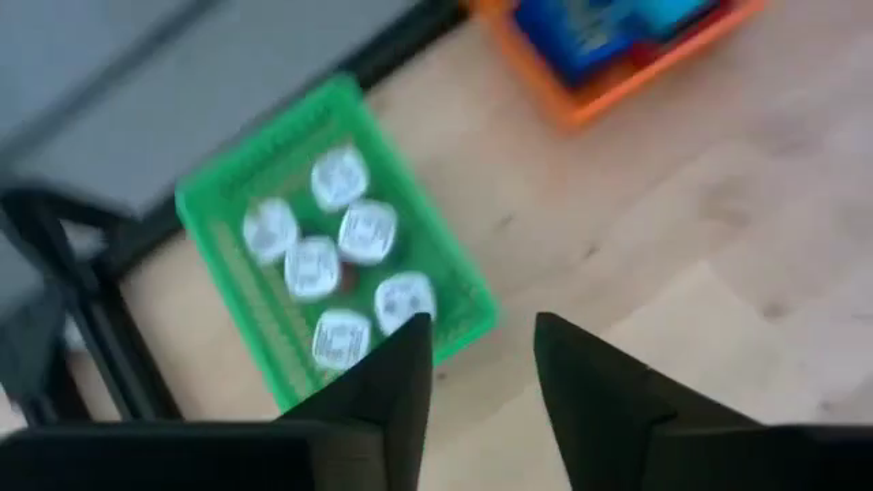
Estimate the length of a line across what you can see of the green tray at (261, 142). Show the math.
Physical span: about 11.3 cm
Edge pixels: (234, 319), (426, 194)
Span in the image = sqrt((426 - 234)^2 + (319 - 194)^2) = 229 px
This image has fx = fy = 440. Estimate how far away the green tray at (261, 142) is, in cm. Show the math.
Distance = focal length * physical span / span in the image = 440 * 11.3 / 229 = 21.7 cm
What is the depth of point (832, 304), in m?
0.23
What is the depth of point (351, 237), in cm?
23.4
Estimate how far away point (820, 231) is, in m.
0.23
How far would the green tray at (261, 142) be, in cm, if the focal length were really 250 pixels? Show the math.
Distance = focal length * physical span / span in the image = 250 * 11.3 / 229 = 12.3 cm
